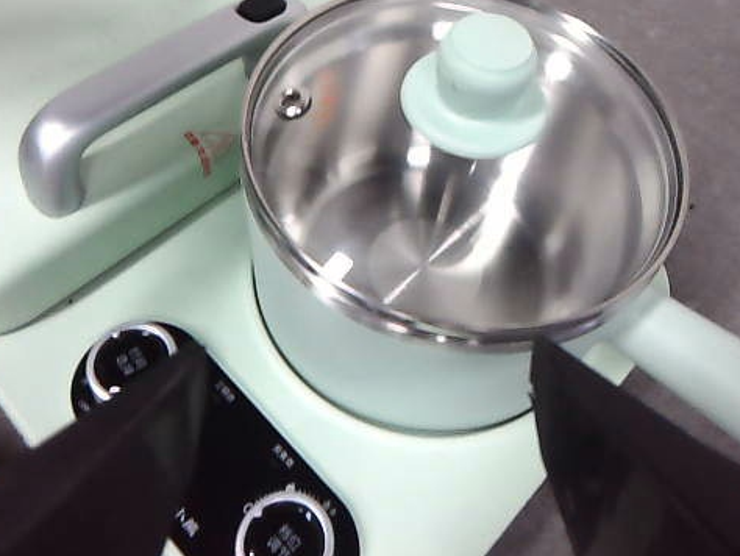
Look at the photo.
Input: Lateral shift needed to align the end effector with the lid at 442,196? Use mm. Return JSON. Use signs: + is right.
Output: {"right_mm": 30}
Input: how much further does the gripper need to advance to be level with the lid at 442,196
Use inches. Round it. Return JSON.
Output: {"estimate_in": 6}
